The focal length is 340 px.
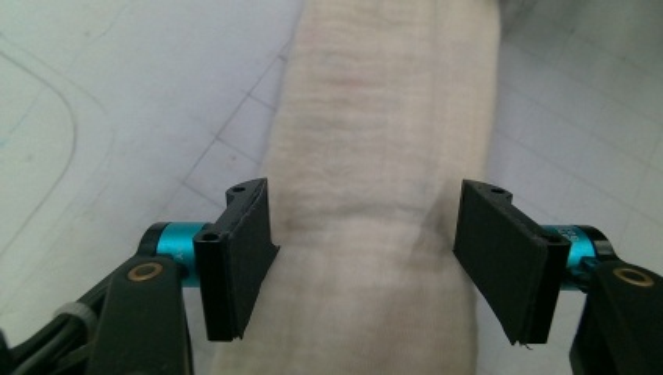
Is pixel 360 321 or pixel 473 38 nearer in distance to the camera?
pixel 360 321

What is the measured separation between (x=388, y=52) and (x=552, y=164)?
7.8cm

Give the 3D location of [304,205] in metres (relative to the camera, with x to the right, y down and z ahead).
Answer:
(-0.007, 0.005, 0.093)

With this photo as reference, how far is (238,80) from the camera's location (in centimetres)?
12.6

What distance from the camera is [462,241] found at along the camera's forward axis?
0.288ft

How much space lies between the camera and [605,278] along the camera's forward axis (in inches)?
2.37

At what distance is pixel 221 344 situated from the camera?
86mm

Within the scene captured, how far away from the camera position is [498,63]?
0.134 m

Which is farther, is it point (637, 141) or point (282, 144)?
point (637, 141)

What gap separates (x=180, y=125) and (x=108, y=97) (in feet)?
0.091

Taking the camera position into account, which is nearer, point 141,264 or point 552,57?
point 141,264

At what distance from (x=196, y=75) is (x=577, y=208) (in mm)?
151

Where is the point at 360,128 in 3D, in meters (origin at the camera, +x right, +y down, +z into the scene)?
(0.009, -0.017, 0.101)

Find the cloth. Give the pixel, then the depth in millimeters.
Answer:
(383, 117), 103 millimeters

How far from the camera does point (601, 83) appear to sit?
14.2 cm

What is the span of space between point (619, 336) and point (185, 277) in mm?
78

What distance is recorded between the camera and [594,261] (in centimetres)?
6.7

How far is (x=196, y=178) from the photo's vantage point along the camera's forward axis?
0.115 metres
